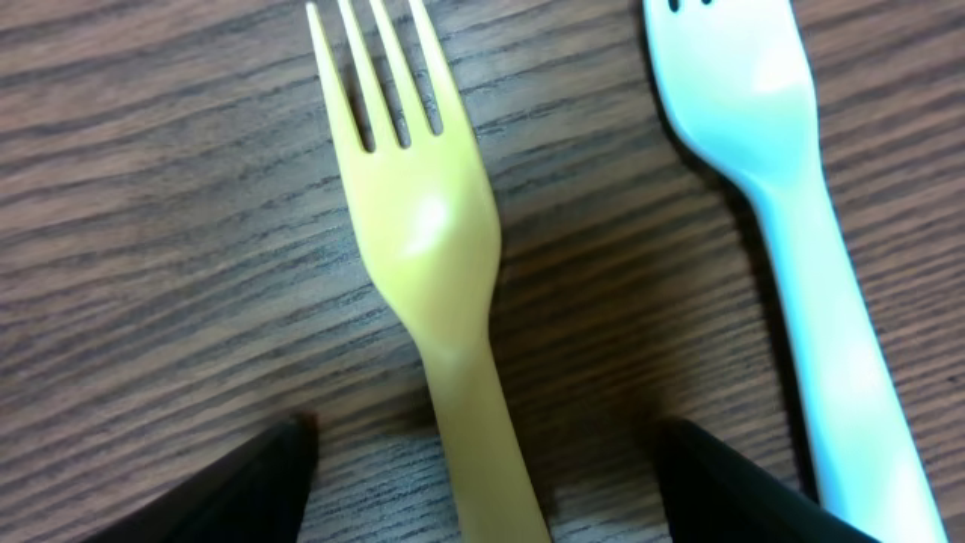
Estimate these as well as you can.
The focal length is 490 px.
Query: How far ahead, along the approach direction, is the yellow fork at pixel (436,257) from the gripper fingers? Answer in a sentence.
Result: Along the tool axis, the yellow fork at pixel (436,257) sits beyond the tool tip by 0.5 centimetres.
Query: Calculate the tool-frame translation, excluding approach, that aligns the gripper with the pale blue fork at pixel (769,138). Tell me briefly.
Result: Move 4.9 centimetres right and 5.7 centimetres up.
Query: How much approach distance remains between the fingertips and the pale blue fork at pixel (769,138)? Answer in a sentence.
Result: Measured along the approach axis, the fingertips are short of the pale blue fork at pixel (769,138) by 1.1 centimetres.
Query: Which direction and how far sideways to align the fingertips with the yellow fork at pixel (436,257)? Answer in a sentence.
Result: To be in line with the yellow fork at pixel (436,257), the fingertips should slide 0.7 centimetres left.
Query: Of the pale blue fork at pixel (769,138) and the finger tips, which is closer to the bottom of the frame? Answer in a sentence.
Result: The finger tips are nearer the bottom of the frame than the pale blue fork at pixel (769,138).
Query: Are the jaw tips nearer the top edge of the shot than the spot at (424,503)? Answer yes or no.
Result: Yes.
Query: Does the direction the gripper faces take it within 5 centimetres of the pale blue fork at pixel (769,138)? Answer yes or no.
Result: no
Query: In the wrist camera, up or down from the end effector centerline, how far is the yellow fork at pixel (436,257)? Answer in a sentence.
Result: Relative to where the jaws point in the wrist view, the yellow fork at pixel (436,257) is 3.8 centimetres up.
